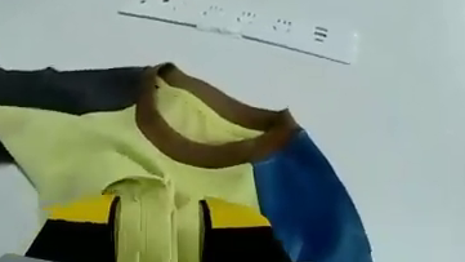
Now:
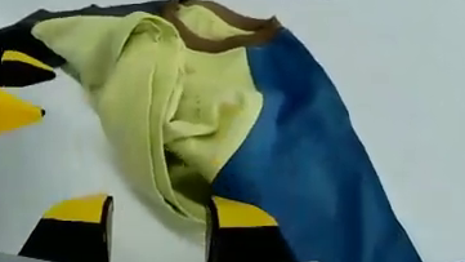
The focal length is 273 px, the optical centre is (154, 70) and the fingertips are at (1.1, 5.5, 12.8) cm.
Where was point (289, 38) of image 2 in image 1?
[307, 145]
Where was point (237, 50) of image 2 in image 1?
[241, 169]
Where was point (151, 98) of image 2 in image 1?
out of view
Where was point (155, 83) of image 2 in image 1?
out of view
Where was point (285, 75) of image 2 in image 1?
[302, 204]
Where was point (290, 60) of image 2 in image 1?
[308, 179]
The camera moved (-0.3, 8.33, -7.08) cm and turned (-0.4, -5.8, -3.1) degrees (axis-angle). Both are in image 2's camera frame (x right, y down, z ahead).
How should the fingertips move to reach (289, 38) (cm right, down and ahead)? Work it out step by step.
In image 1: (307, 145)
Lens distortion: too large to triangulate
Estimated depth: about 21.8 cm
Right of the camera: about 11.8 cm
Down from the camera: about -2.8 cm
Offset = (right, down, depth) - fingertips = (11.8, -2.8, 21.8) - (1.1, 5.5, 12.8) = (10.7, -8.3, 9.0) cm
Between the fingers? no
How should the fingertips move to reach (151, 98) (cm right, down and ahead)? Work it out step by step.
In image 1: out of view, so can't triangulate
Estimated depth: about 15.2 cm
Right of the camera = (x - centre x) * depth / focal length = (151 - 154) * 15.2 / 273 = -0.2 cm
Down from the camera = (y - centre y) * depth / focal length = (98 - 70) * 15.2 / 273 = 1.6 cm
Offset = (right, down, depth) - fingertips = (-0.2, 1.6, 15.2) - (1.1, 5.5, 12.8) = (-1.3, -3.9, 2.4) cm
Between the fingers? no
